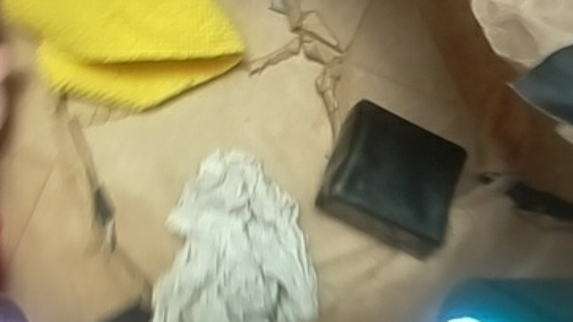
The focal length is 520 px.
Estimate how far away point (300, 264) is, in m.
0.201
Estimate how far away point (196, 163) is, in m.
0.225
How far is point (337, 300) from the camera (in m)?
0.204
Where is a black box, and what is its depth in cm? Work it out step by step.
Pixel: (390, 182)
Endpoints: (333, 150), (449, 207)
Apparent span = sqrt((449 - 333)^2 + (207 - 150)^2) = 129 px
Physical span: about 4.8 cm
Depth = focal length * physical span / apparent span = 520 * 4.8 / 129 = 19.3 cm
